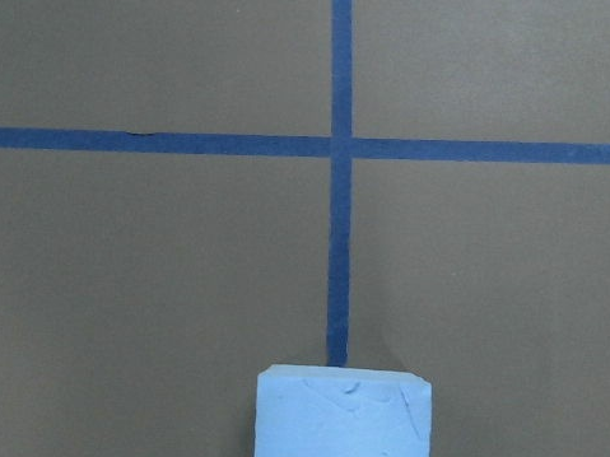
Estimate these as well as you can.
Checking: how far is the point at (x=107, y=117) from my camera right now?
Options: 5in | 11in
11in
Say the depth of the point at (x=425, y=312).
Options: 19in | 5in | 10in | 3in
10in
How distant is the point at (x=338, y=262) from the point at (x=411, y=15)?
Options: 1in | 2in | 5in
5in
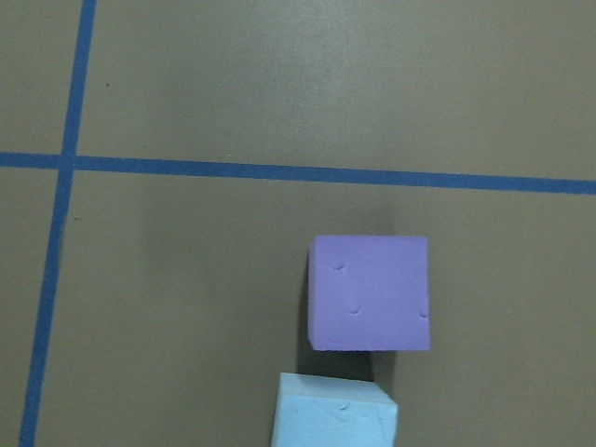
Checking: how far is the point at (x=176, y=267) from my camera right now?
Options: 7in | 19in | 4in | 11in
11in
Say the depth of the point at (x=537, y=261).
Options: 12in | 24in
12in
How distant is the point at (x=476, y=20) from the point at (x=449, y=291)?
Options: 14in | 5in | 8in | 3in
8in
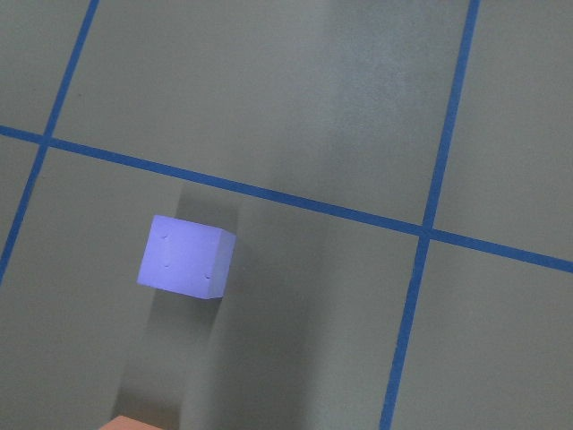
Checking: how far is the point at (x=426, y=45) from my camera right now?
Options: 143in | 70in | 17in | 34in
17in
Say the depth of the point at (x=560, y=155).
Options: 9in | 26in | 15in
15in
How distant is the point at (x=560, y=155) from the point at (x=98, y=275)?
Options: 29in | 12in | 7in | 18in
18in
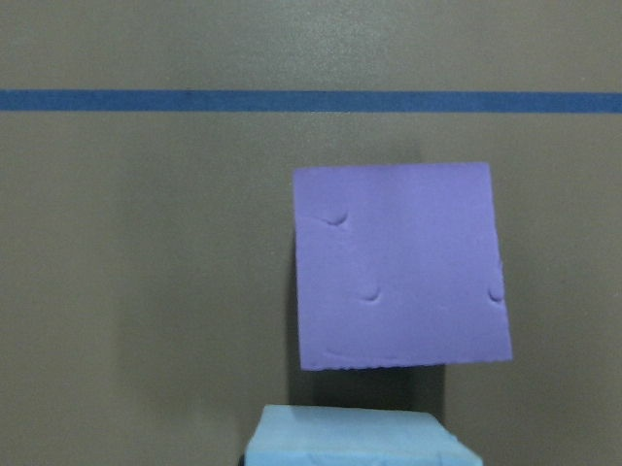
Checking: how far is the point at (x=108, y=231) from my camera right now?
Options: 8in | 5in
8in
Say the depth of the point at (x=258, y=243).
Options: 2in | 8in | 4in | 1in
8in
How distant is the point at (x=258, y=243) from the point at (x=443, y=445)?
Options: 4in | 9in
4in
